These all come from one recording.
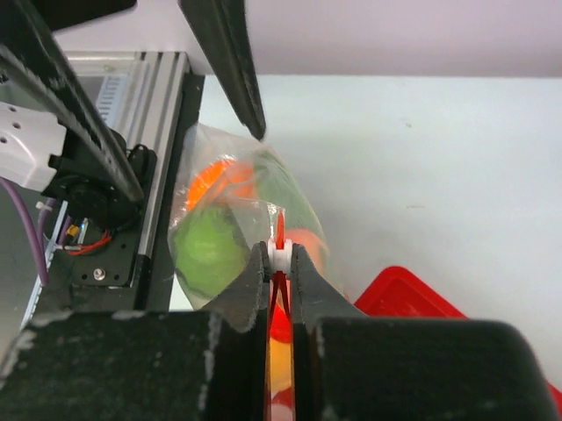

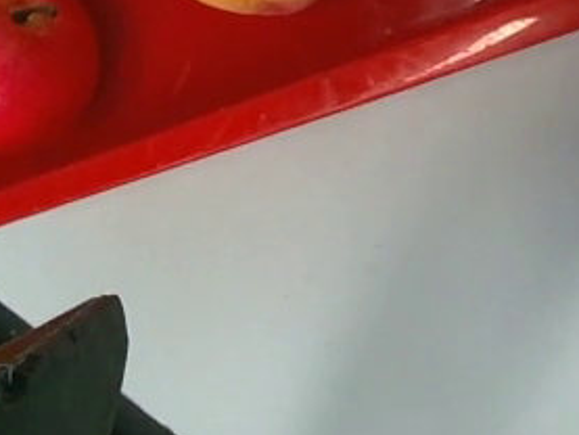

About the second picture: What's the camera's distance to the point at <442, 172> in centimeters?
33.4 cm
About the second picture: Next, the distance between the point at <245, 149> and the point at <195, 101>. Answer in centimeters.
3.1 cm
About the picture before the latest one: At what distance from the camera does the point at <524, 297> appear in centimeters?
40.8 cm
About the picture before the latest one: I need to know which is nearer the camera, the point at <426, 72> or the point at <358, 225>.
the point at <358, 225>
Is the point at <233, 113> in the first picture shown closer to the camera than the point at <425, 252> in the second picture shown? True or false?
false
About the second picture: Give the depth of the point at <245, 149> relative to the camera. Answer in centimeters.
37.2 cm
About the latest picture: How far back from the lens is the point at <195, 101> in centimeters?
37.0 cm
